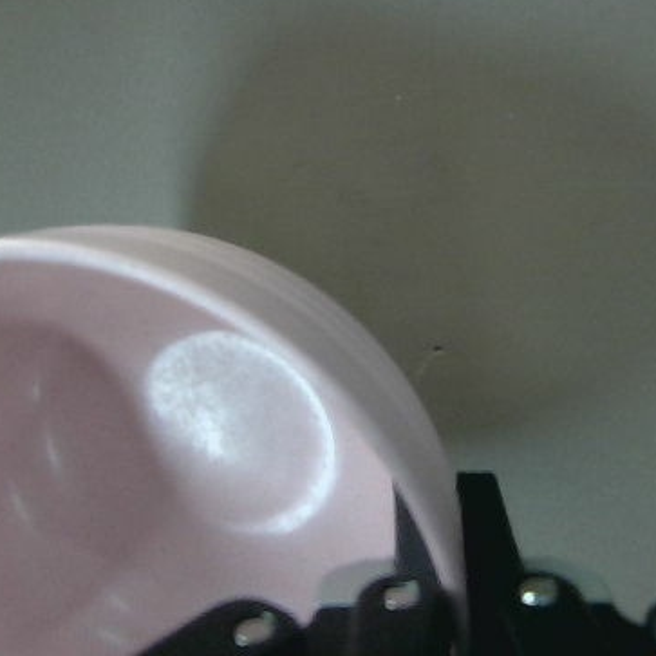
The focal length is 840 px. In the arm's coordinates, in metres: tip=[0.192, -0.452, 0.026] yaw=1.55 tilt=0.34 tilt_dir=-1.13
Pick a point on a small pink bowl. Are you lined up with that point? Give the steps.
Small pink bowl: pixel (80, 438)
Where the gripper would land: (478, 446)
Gap right in the picture ≈ -0.081 m
Gap up in the picture ≈ 0.007 m
Picture right, in the arm's axes = (cos(yaw), sin(yaw)) = (cos(1.55), sin(1.55)) = (0.021, 1.000)
Picture up, in the arm's axes = (-sin(yaw), cos(yaw)) = (-1.000, 0.021)
Move = gap right * picture right + gap up * picture up = -0.081 * (0.021, 1.000) + 0.007 * (-1.000, 0.021) = (-0.009, -0.081) m
New position = tip + move = (0.192, -0.452) + (-0.009, -0.081) = (0.183, -0.533) m
Distance to move = sqrt((-0.009)^2 + (-0.081)^2) = 0.081 m
Lined up (within 0.02 m)? 0.081 >= 0.02, so no
